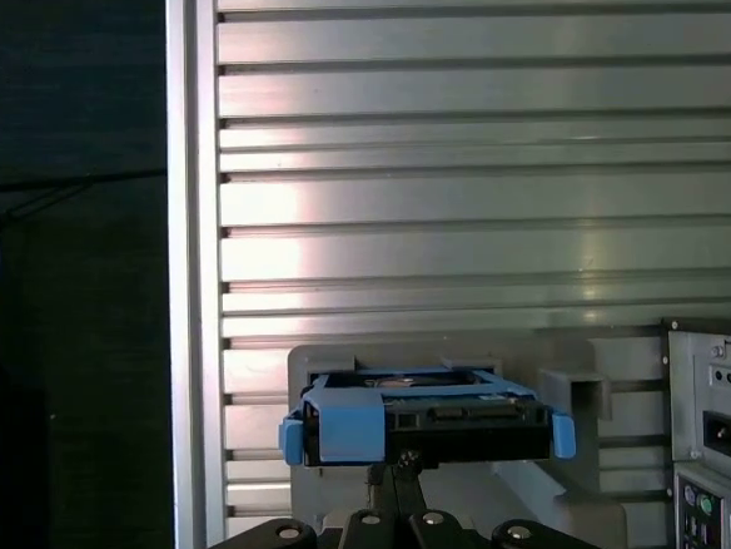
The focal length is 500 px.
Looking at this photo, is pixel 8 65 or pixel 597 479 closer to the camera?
pixel 597 479

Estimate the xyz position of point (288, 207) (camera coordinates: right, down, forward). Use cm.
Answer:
(-5.6, -4.8, 36.0)

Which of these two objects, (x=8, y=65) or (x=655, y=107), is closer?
(x=655, y=107)

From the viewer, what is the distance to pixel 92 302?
1159 millimetres

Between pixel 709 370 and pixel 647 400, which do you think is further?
pixel 647 400

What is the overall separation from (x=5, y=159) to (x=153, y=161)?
363mm

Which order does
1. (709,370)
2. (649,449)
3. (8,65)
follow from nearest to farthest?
(709,370), (649,449), (8,65)

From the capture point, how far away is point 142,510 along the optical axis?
1125 mm

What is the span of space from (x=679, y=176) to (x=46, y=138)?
1.336m

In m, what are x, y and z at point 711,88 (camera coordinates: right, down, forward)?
(0.257, -0.138, 0.369)

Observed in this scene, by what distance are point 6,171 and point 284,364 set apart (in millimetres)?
1211

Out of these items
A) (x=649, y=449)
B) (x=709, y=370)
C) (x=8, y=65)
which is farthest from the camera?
(x=8, y=65)

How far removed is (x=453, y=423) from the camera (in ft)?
0.657

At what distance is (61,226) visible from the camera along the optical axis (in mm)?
1172

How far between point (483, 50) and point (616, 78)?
10.1 centimetres

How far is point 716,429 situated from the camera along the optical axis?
317 millimetres

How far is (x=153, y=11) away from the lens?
4.036ft

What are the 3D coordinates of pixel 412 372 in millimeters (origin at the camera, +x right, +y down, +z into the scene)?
(30, 64, 319)

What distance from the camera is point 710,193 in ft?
1.198

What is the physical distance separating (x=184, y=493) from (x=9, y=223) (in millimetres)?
1020

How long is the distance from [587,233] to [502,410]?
0.688 feet

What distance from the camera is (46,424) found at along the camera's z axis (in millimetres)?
1134

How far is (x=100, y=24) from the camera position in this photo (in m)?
1.227
